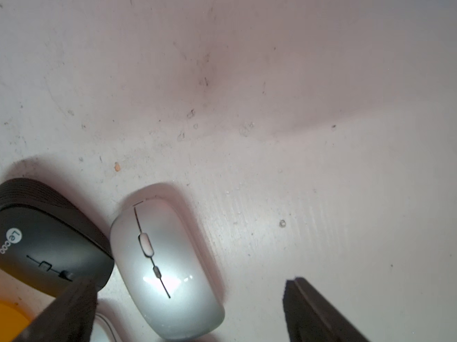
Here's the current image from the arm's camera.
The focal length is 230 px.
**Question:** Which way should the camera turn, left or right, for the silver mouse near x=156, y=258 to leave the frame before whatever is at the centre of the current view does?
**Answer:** right

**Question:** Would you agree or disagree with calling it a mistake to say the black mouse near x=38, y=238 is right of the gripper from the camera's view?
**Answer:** agree

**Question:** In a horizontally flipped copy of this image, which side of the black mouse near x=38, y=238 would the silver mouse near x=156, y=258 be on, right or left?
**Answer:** left

